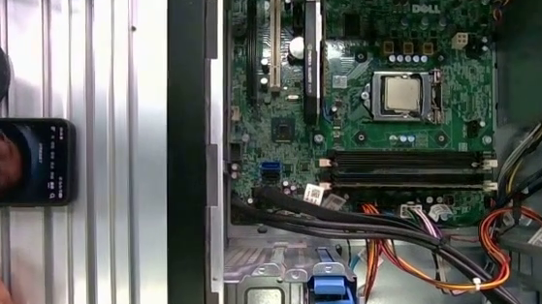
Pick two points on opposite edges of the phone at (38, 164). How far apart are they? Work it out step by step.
True span ~ 7.9 cm
Endpoints: (38, 118), (38, 205)
Span in pixels = 205 - 118 = 87 px
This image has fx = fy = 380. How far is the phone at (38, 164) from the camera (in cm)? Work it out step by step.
Depth = focal length * true span / span in pixels = 380 * 7.9 / 87 = 34.5 cm
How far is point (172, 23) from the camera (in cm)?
19.0
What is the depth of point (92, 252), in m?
0.359
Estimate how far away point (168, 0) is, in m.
0.190
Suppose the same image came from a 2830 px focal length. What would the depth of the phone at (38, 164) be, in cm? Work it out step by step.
Depth = focal length * true span / span in pixels = 2830 * 7.9 / 87 = 257.0 cm
